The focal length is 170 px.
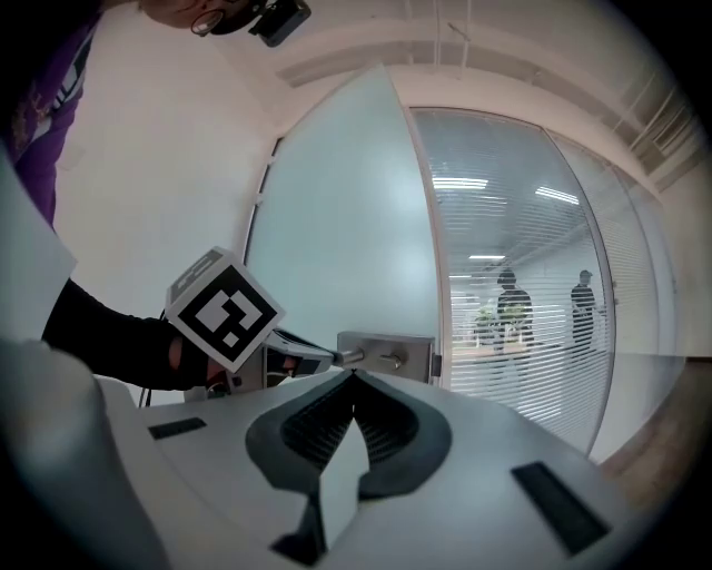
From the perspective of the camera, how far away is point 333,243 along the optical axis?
2.344 ft

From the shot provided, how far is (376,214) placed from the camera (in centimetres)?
69.7

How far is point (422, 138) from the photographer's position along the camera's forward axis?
0.714 m

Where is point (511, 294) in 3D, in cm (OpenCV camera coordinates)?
(59.6, 3.4, 51.9)

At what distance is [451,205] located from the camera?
24.66 inches

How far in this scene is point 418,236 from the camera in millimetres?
640

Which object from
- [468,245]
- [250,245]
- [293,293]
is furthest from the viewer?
[250,245]

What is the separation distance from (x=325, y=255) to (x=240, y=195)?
2.114 ft

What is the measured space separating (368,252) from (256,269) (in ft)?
1.880

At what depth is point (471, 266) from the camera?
57.2 cm

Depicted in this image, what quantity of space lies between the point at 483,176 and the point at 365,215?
620 mm

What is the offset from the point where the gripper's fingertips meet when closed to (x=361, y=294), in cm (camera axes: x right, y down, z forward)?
(2.1, -1.9, 54.2)

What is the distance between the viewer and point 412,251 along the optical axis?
2.087 ft

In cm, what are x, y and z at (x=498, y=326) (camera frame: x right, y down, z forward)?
(52.9, 15.3, 51.2)

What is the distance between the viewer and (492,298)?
535mm

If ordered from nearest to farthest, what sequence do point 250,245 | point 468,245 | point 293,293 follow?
point 468,245 < point 293,293 < point 250,245

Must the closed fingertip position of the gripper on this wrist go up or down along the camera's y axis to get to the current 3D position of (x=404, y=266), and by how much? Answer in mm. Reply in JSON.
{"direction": "up", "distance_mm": 127}

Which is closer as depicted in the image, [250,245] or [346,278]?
[346,278]

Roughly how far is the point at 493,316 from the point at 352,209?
733 millimetres

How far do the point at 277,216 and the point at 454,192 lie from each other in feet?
2.889

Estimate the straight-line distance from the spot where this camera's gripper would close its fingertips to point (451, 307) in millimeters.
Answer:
543

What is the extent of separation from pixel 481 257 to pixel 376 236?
1.409ft

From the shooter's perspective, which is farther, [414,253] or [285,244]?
[285,244]

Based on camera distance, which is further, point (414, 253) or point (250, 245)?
point (250, 245)

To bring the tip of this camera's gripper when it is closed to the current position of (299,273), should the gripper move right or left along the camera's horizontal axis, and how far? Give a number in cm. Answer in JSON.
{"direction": "left", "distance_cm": 24.9}

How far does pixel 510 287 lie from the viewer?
0.524 metres

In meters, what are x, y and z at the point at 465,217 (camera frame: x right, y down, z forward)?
(0.452, -0.285, 0.606)
